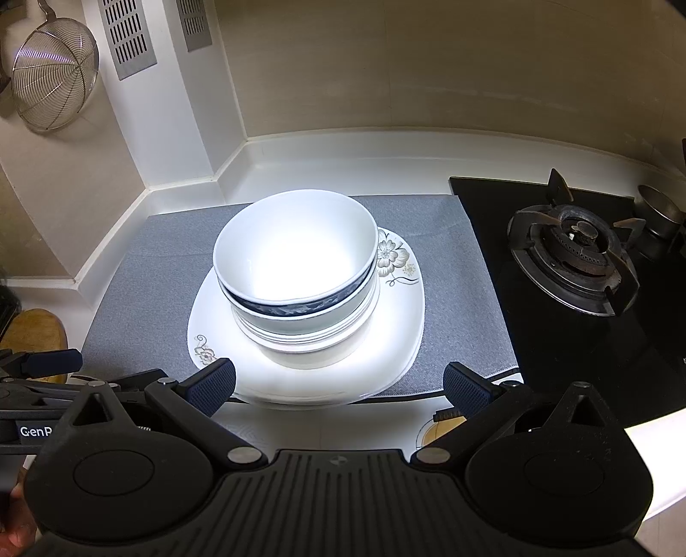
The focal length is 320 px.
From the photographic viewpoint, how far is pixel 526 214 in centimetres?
30.3

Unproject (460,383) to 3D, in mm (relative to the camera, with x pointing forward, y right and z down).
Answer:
(105, 42, 34)

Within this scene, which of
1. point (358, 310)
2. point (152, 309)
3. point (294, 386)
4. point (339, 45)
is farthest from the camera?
point (339, 45)

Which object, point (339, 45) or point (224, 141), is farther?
point (224, 141)

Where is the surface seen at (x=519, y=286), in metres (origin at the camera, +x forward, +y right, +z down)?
(0.317, 0.197, -0.003)

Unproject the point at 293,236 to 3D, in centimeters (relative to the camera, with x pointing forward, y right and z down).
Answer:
(24.8, -3.9, -4.1)

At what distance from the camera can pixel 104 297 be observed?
1.193 ft

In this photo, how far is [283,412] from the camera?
25.8 centimetres

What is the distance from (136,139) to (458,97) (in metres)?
0.55

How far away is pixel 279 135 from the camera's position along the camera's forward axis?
542mm

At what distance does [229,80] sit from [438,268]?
0.48m

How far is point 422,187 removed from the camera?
0.47 meters

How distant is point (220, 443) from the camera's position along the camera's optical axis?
0.06 m

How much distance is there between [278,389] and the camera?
0.25 metres

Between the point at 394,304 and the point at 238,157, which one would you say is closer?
the point at 394,304

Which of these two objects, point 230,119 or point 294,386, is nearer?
point 294,386

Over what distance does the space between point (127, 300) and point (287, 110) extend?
0.42 meters

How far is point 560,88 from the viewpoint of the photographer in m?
0.39

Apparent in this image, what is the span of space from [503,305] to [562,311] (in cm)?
7.4

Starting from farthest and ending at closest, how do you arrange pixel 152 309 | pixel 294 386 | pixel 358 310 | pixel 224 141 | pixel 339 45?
pixel 224 141 > pixel 339 45 > pixel 152 309 > pixel 294 386 > pixel 358 310

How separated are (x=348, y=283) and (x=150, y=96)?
0.43 meters

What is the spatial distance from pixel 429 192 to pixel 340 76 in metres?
0.25

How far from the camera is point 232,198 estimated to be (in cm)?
50.6
